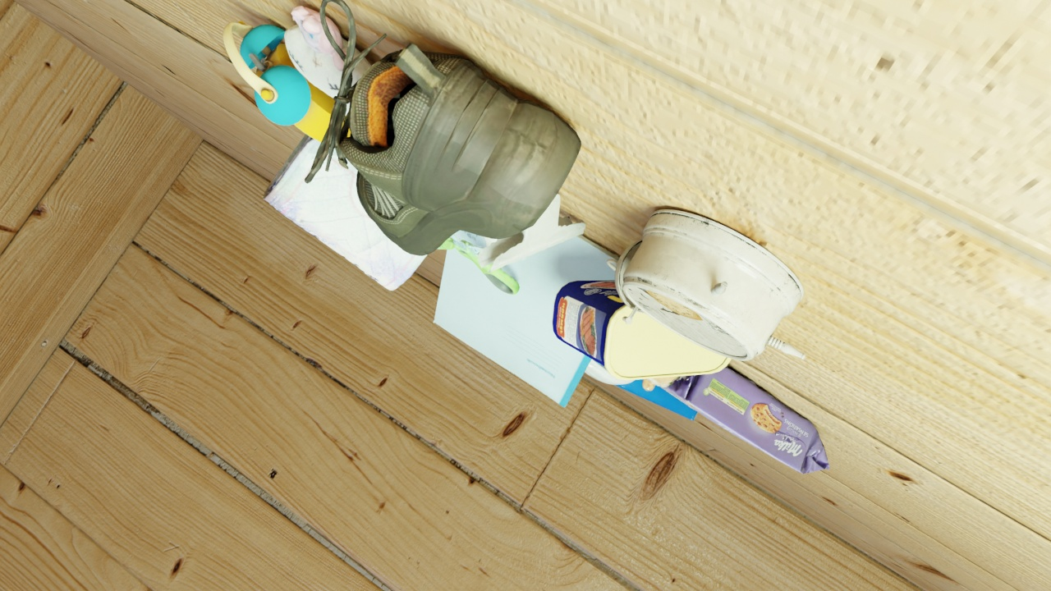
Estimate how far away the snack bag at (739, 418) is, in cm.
83.7
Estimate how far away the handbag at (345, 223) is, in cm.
72.7
